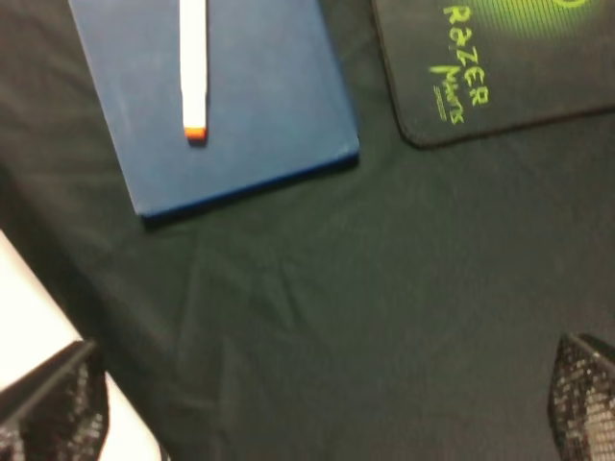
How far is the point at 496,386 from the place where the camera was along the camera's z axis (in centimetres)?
39.4

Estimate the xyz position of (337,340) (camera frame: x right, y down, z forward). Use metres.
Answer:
(0.022, 0.071, 0.387)

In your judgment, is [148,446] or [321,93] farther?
[321,93]

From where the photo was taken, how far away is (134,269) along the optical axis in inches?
14.99

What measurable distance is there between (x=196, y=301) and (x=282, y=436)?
10.4 centimetres

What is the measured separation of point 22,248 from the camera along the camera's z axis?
0.38 meters

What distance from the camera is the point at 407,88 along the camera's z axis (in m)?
0.41

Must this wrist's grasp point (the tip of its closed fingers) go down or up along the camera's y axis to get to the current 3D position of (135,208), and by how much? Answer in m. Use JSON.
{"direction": "up", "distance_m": 0.047}

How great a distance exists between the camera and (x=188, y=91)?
37.3 cm

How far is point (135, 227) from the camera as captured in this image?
383mm

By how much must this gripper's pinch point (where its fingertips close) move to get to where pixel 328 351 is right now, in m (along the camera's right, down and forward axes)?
(0.011, 0.047, 0.266)

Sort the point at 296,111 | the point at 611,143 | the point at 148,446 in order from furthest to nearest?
the point at 611,143 > the point at 296,111 > the point at 148,446

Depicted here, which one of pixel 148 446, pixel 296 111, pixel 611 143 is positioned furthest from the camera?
pixel 611 143

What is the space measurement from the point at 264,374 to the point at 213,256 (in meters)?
0.08

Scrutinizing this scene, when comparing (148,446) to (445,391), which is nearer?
(148,446)

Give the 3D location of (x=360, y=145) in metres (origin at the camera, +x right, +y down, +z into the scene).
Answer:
(0.039, -0.062, 0.402)

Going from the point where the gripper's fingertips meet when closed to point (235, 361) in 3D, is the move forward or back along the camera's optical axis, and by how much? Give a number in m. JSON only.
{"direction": "forward", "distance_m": 0.260}

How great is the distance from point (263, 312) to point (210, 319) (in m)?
0.04

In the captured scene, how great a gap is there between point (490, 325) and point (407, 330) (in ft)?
0.19

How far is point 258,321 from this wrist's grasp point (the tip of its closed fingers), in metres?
0.27

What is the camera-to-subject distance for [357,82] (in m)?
0.41

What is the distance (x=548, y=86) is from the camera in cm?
41.7

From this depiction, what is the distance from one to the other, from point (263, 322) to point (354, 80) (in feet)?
0.59

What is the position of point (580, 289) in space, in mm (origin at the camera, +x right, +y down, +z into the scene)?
(192, 39, 407)

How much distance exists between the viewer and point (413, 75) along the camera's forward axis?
1.345 ft

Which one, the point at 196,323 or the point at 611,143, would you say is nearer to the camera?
the point at 196,323

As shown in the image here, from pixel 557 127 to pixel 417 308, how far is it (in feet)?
0.54
